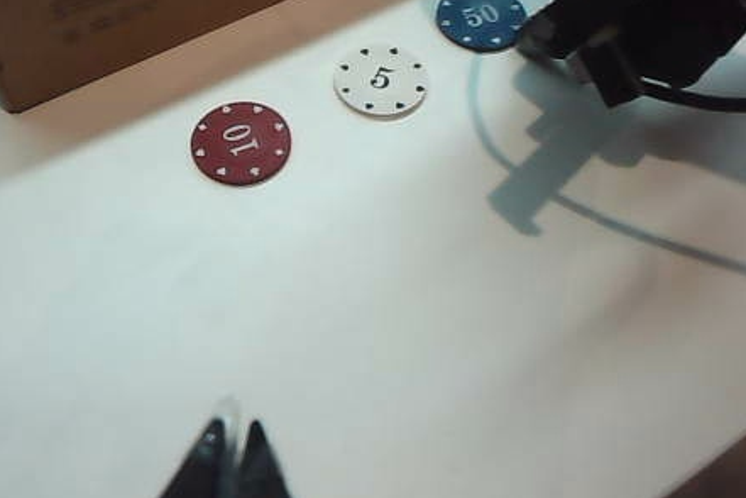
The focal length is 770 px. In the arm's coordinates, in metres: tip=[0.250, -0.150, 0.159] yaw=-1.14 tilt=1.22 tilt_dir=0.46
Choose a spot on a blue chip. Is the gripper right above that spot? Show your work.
Blue chip: pixel (482, 17)
Spot straight below the gripper: below the picture
Error right in the picture ~ 0.075 m
Error up in the picture ~ 0.224 m
Picture right, in the arm's axes = (cos(yaw), sin(yaw)) = (cos(-1.14), sin(-1.14)) = (0.418, -0.909)
Picture up, in the arm's axes = (-sin(yaw), cos(yaw)) = (0.909, 0.418)
Move = error right * picture right + error up * picture up = 0.075 * (0.418, -0.909) + 0.224 * (0.909, 0.418) = (0.235, 0.025) m
New position = tip + move = (0.250, -0.150) + (0.235, 0.025) = (0.485, -0.125) m
Distance to move = sqrt(0.235**2 + 0.025**2) = 0.236 m
Lined up (within 0.02 m)? 0.236 >= 0.02, so no
